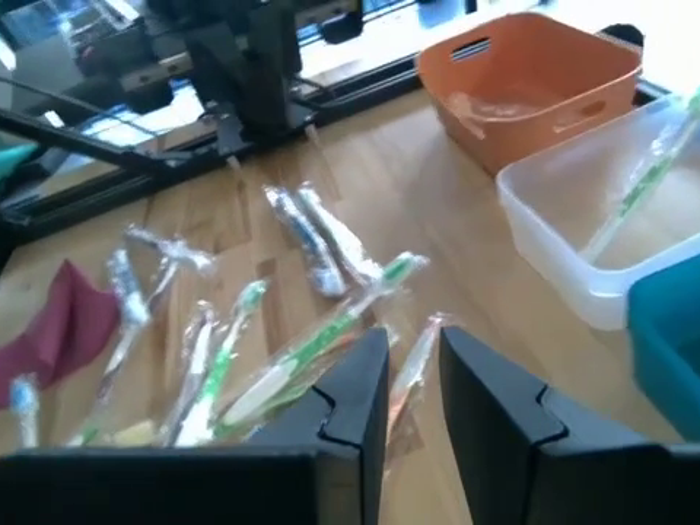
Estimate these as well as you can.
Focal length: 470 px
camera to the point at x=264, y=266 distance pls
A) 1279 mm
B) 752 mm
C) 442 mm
C) 442 mm
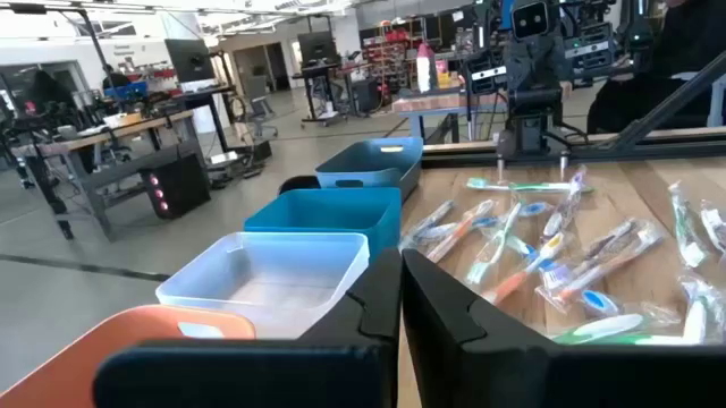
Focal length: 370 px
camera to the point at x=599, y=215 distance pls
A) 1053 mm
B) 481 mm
B) 481 mm
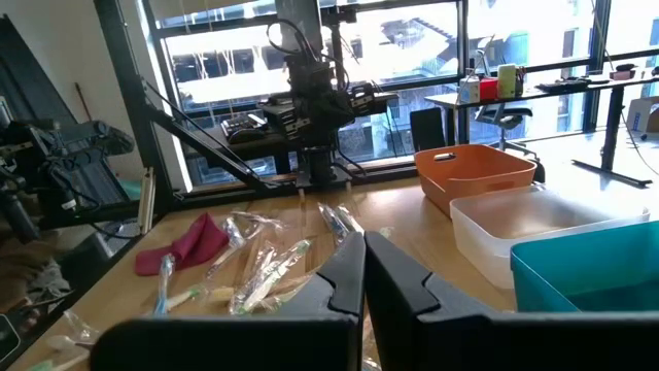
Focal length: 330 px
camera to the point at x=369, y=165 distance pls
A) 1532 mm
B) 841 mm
B) 841 mm
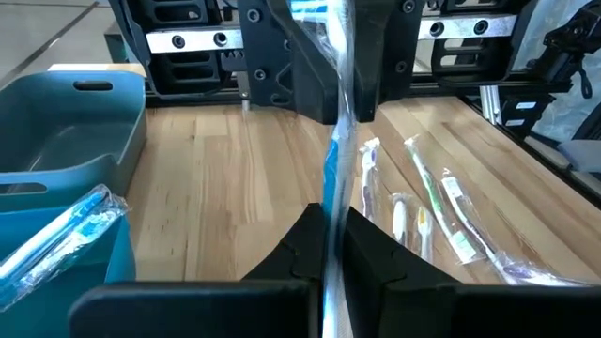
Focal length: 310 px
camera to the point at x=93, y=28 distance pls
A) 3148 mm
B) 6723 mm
A) 3148 mm
